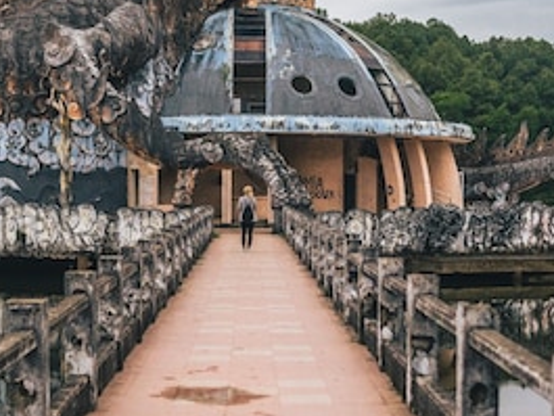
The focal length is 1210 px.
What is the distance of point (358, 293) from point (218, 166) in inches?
864

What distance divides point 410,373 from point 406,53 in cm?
6683

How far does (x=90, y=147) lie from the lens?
109 feet

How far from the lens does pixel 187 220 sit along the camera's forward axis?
23.2m

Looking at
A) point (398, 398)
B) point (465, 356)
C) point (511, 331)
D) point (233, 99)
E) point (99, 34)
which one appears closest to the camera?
point (465, 356)

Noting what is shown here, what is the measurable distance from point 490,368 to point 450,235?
2409 centimetres

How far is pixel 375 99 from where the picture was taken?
38.2 m

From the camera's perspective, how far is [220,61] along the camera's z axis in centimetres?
3766

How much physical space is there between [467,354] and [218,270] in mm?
13957

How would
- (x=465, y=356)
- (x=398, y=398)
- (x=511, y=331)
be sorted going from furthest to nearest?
(x=511, y=331) → (x=398, y=398) → (x=465, y=356)

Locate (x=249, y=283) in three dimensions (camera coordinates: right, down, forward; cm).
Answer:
(-42, 116, 1866)

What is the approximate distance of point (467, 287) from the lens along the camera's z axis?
101ft

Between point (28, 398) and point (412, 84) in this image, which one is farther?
point (412, 84)

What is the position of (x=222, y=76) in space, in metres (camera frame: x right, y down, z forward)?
(-1.68, -4.07, 37.21)

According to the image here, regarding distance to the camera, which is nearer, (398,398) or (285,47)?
(398,398)

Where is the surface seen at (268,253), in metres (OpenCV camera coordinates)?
(-0.17, 0.93, 24.51)

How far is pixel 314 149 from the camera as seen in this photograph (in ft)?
134

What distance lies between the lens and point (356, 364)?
11423mm

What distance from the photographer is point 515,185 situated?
45.0 meters

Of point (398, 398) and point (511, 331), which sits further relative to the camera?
point (511, 331)

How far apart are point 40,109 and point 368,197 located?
14.6 metres

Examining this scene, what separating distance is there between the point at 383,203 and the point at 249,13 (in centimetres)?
825

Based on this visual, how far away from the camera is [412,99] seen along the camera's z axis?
40247 millimetres
